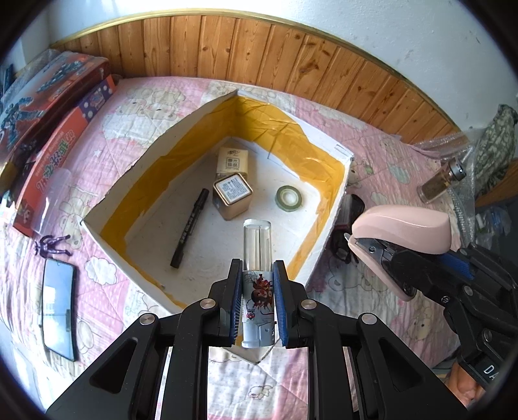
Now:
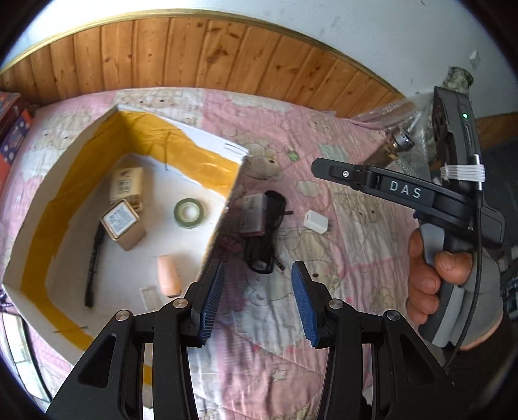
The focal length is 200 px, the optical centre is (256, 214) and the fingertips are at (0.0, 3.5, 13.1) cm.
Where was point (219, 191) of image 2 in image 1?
[316, 185]
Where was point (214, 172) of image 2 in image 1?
[317, 167]
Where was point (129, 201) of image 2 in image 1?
[241, 176]
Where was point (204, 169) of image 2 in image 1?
[308, 163]
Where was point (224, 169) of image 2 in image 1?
[327, 166]
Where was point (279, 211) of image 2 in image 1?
[360, 213]
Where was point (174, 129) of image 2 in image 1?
[292, 123]
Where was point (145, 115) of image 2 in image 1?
[266, 105]
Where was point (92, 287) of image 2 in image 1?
[184, 248]
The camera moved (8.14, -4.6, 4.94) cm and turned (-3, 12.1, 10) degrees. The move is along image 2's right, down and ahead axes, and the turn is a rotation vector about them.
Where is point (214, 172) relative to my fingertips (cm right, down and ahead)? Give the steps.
In image 1: (317, 167)
Lens distortion: too large to triangulate
Depth by eye ~ 29.2 cm
Right of the camera ~ -6.3 cm
Down from the camera ~ -6.3 cm
Offset = (right, down, depth) - fingertips = (-6.3, -6.3, 29.2) - (0.0, 3.5, 13.1) = (-6.3, -9.8, 16.1) cm
Would the fingertips close on that exact spot? no
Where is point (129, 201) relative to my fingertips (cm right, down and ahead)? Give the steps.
In image 1: (241, 176)
Lens distortion: too large to triangulate
Depth by eye ~ 25.7 cm
Right of the camera ~ -19.0 cm
Down from the camera ~ -1.9 cm
Offset = (right, down, depth) - fingertips = (-19.0, -1.9, 25.7) - (0.0, 3.5, 13.1) = (-19.0, -5.4, 12.6) cm
Would the fingertips close on that exact spot? no
